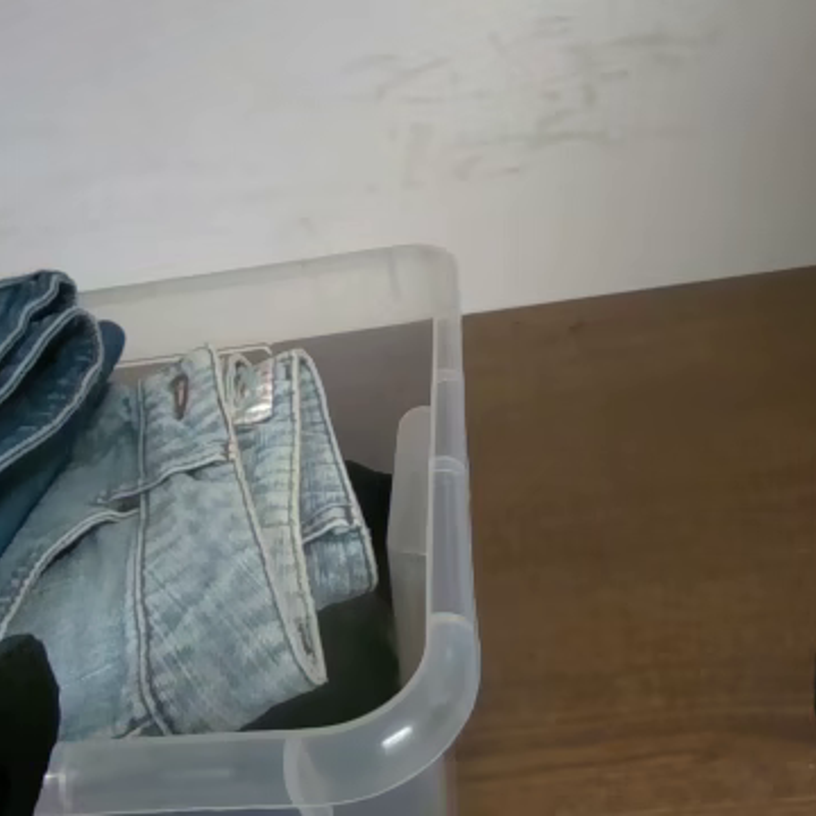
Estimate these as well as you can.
Ignoring left-right and up-down, how far ahead of the fingers along the tool axis is the container at column 361, row 307?
A. 15.3 cm
B. 28.6 cm
B
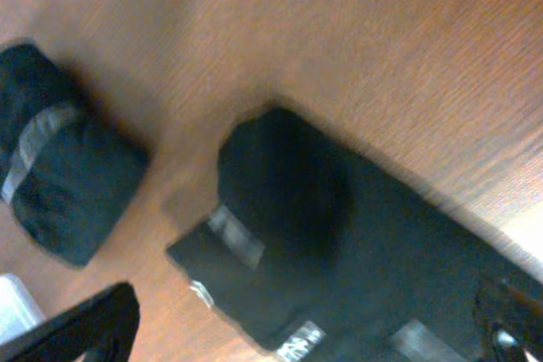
Ignoring left-right and up-down, how far ahead of the fingers along the tool axis is the teal garment at column 76, row 189?
A. 4.0 cm
B. 7.4 cm
C. 13.7 cm
D. 2.2 cm
C
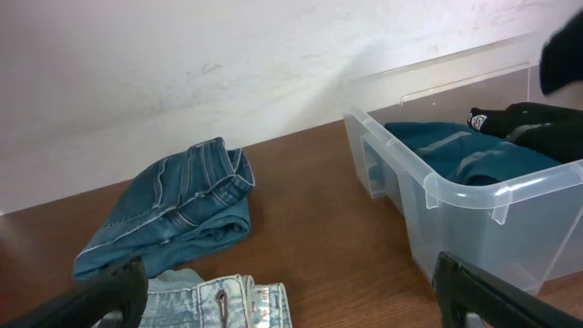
Ignoring left-right and up-down, how far ahead of the fingers along the tool axis is the container at column 505, row 223?
A. 3.6 cm
B. 7.7 cm
C. 1.7 cm
D. 0.8 cm
B
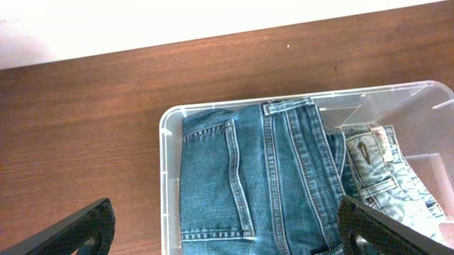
Ignoring left-right and up-down, how far ahead of the fingers along the tool axis is the container at column 412, row 105?
A. 25.4 cm
B. 39.0 cm
A
